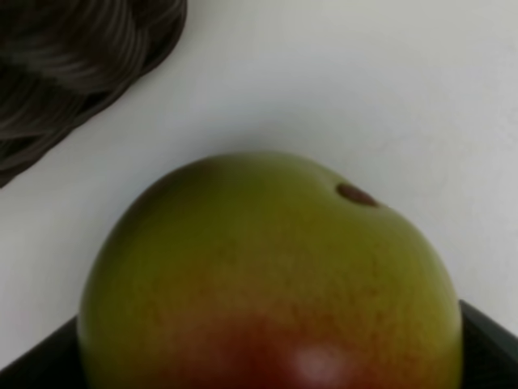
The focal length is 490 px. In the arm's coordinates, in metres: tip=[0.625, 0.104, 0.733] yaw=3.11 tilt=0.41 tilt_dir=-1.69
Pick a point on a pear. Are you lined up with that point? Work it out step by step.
Pear: at (270, 275)
Where the gripper would land: (278, 317)
Error right in the picture ≈ -0.005 m
Error up in the picture ≈ 0.018 m
Picture right, in the arm's axes = (cos(yaw), sin(yaw)) = (cos(3.11), sin(3.11)) = (-1.000, 0.032)
Picture up, in the arm's axes = (-sin(yaw), cos(yaw)) = (-0.032, -1.000)
Move = error right × picture right + error up × picture up = -0.005 × (-1.000, 0.032) + 0.018 × (-0.032, -1.000) = (0.004, -0.018) m
New position = tip + move = (0.625, 0.104) + (0.004, -0.018) = (0.629, 0.086) m
Length of the move = √(0.004² + (-0.018)²) = 0.018 m
Lined up (within 0.02 m)? 0.018 < 0.02, so yes
